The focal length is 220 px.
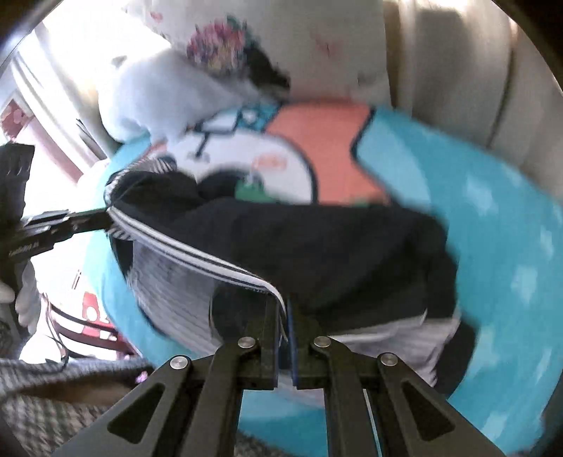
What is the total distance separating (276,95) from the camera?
0.269 metres

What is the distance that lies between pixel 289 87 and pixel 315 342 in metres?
0.289

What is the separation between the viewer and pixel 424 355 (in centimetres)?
11.3

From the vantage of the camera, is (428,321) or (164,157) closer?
(428,321)

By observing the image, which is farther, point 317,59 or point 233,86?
point 233,86

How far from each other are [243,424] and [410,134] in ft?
1.174

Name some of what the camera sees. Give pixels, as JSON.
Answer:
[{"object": "waistband", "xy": [197, 253]}]

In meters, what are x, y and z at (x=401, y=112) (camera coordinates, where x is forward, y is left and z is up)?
(0.232, -0.175, 0.185)

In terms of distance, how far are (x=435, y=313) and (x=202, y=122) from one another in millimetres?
414

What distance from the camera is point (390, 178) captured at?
0.194 metres

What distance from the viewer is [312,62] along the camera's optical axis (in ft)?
0.577

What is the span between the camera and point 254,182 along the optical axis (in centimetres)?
23.1

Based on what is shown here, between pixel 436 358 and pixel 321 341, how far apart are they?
11.8 cm

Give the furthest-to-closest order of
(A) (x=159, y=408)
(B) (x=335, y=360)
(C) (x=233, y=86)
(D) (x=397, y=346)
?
(C) (x=233, y=86)
(D) (x=397, y=346)
(B) (x=335, y=360)
(A) (x=159, y=408)

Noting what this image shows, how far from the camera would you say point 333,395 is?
1.99 inches

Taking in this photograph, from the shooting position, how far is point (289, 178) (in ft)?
0.732

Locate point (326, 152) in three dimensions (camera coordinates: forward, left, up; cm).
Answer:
(22.4, -5.3, 10.0)

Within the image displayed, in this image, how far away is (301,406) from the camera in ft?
0.441
